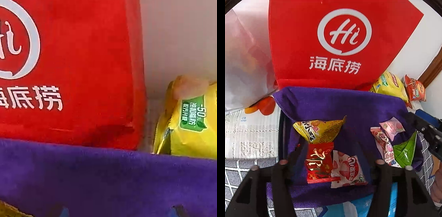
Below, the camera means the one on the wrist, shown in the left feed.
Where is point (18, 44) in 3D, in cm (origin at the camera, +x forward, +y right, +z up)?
(19.2, -7.4, 5.5)

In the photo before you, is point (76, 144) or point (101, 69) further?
point (76, 144)

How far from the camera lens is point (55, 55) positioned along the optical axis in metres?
0.192

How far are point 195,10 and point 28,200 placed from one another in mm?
285

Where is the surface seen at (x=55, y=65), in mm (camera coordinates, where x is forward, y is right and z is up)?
(198, -43, 37)

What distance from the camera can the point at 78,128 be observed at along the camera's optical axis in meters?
0.240

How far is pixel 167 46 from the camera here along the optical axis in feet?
0.976

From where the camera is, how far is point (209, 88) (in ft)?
0.891

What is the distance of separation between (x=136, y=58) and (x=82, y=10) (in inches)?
2.61

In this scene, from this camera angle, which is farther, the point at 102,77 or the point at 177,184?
the point at 177,184

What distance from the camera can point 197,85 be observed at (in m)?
0.279

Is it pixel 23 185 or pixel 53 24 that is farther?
pixel 23 185

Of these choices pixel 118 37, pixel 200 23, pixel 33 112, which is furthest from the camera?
pixel 200 23

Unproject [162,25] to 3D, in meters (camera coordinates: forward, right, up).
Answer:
(0.283, 0.064, 0.102)

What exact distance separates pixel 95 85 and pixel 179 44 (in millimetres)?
147

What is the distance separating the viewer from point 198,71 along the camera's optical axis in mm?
308

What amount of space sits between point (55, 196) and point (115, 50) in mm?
157

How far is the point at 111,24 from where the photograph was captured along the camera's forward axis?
6.43 inches

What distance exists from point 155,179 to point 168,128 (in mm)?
53

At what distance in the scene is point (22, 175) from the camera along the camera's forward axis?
0.852ft

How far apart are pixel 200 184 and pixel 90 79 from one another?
0.139 metres

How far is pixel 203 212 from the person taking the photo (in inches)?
7.88

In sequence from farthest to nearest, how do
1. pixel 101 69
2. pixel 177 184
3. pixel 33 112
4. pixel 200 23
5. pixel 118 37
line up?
pixel 200 23, pixel 33 112, pixel 177 184, pixel 101 69, pixel 118 37
